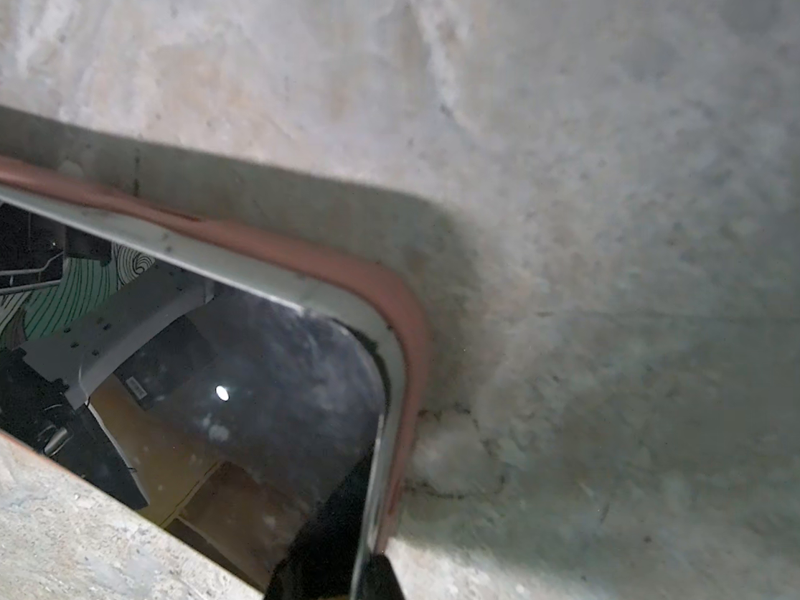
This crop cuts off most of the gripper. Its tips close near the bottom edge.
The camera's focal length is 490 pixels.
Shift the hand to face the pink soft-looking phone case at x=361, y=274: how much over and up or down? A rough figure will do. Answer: right 6 mm; up 57 mm
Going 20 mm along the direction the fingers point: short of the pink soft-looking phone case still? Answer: no
